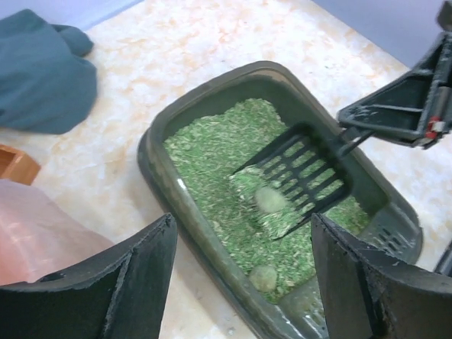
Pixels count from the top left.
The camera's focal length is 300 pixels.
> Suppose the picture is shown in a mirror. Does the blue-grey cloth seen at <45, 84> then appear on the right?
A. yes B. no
A.
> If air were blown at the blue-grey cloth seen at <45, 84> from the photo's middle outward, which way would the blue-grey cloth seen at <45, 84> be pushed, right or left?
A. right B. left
B.
